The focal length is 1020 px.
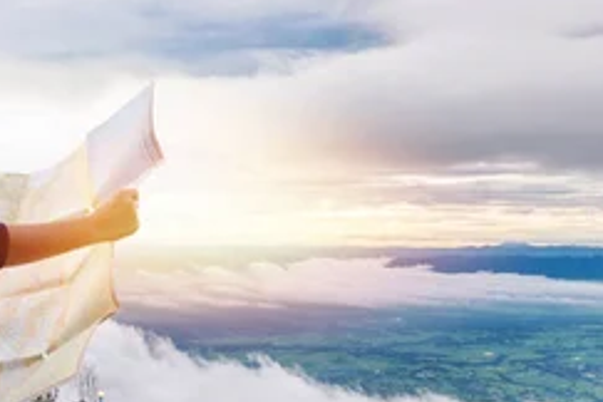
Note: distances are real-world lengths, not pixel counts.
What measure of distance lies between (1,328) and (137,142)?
32.3 inches

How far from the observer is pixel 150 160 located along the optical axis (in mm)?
3102

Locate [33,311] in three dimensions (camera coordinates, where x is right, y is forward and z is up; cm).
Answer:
(-90, 337, -37)

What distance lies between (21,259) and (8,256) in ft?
0.15

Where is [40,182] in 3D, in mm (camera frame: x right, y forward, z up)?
(-878, 3378, 62)

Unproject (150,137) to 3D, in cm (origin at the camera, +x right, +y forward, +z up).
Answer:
(-47, 310, 19)

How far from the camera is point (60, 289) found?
3.38 meters

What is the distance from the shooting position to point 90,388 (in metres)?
28.1

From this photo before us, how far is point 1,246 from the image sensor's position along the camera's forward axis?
2.55 metres

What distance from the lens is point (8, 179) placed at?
345 centimetres

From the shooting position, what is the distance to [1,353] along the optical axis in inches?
131

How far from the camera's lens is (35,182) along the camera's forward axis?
11.1ft

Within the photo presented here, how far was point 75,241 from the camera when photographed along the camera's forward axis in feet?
8.86

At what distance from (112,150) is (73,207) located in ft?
0.82

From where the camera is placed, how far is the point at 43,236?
264cm
